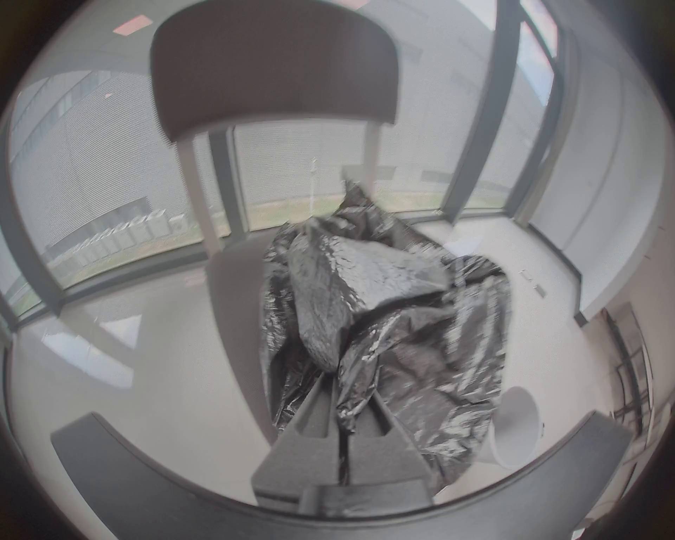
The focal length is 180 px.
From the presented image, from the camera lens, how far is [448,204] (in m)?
1.30

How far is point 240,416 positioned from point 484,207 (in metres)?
2.46

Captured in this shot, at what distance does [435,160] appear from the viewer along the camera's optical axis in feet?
3.26

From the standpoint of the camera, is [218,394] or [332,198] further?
[332,198]

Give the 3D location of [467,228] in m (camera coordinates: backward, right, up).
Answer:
(-1.381, 1.156, 0.377)

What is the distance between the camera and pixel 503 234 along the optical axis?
1.46 metres

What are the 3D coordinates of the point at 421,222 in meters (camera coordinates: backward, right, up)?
(-1.276, 0.637, 0.372)

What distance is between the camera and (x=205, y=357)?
1.740ft

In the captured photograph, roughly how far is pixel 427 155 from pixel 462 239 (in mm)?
691

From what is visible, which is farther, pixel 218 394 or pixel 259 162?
pixel 259 162

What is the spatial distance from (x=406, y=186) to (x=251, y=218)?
37.70 inches

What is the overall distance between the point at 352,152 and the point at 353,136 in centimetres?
8.3

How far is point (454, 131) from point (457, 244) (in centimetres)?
78.2

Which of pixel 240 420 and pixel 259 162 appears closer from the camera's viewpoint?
pixel 240 420

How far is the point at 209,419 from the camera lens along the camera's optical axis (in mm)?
388

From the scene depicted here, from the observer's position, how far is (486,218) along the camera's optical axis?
1652 mm

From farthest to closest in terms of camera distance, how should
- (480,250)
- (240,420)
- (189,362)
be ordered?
(480,250)
(189,362)
(240,420)

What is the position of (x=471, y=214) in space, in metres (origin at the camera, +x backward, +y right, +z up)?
(-1.506, 1.333, 0.557)

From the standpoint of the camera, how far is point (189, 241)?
0.81 metres

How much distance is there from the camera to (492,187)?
1367 millimetres

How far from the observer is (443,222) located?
1.36 m

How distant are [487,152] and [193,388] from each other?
197.8 cm

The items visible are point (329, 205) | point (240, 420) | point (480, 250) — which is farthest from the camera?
point (480, 250)
